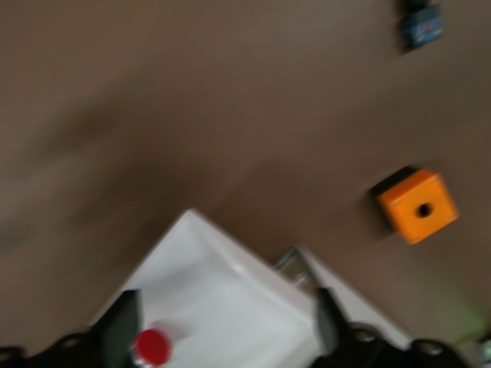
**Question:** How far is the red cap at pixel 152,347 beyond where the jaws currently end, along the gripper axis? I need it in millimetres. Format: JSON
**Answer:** {"estimate_mm": 133}

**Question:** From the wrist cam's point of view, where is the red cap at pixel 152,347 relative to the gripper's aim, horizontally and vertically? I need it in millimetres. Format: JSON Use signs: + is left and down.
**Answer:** {"left_mm": 88, "down_mm": 127}

